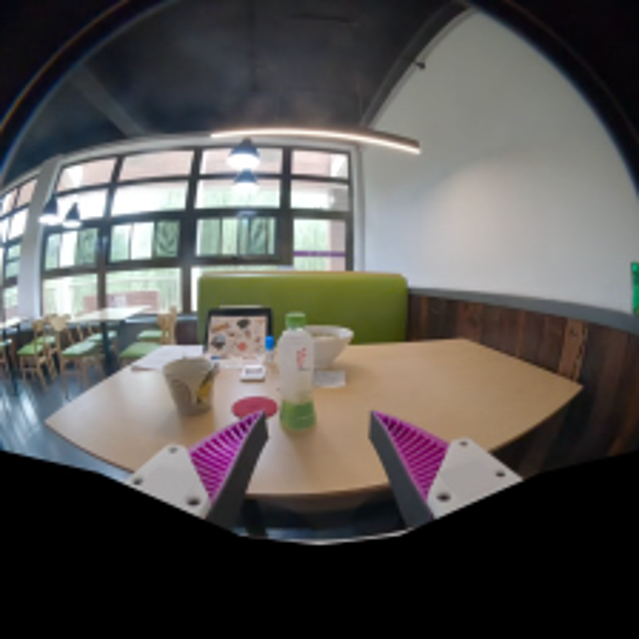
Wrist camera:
depth to the wooden table at pixel [429, 386]: 0.5 metres
more remote of the green bench at pixel [300, 295] and the white cap at pixel [186, 386]: The green bench
the point at [272, 312] depth value: 0.9 metres
